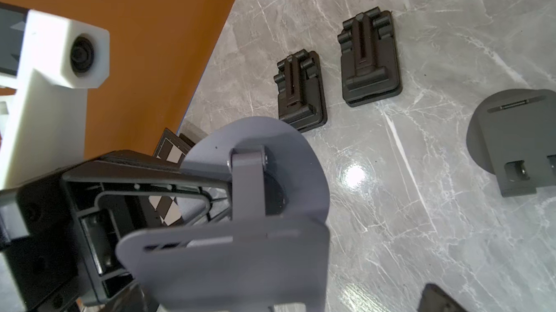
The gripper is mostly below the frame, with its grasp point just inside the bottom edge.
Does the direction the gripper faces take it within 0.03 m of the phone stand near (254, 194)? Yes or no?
yes
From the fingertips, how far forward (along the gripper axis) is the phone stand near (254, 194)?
0.049 m
